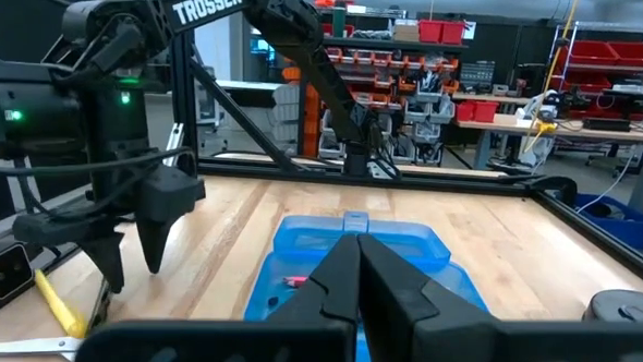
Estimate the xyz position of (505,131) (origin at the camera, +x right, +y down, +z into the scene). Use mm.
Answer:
(1104, -297, 2118)

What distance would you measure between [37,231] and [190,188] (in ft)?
0.394

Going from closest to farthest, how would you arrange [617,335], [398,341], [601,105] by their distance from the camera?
1. [617,335]
2. [398,341]
3. [601,105]

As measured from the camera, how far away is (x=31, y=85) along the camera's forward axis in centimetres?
25.5

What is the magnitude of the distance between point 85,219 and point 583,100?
322.6cm

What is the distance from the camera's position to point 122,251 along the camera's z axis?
1.441 feet

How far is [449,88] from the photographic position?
209.9 centimetres

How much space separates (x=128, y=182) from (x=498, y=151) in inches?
144.43

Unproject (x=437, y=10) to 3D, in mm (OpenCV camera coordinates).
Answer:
(1200, -1763, 3657)

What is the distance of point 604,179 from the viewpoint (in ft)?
10.240

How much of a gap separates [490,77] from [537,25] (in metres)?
0.689

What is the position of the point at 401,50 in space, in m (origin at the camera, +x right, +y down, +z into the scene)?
(0.476, -0.774, 2.108)

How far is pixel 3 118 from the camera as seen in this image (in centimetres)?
23.7

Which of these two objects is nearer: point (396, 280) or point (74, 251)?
point (396, 280)

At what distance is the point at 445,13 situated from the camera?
3.654 meters

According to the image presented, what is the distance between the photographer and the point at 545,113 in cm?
228.3

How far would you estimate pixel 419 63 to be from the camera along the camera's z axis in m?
2.042

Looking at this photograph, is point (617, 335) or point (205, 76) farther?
point (205, 76)

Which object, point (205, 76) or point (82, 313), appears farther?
point (205, 76)

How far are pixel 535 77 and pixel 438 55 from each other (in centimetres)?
181.2

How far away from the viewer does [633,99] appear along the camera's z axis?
9.300 ft

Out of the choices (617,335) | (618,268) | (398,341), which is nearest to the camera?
(617,335)

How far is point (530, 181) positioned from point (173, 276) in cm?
68.0
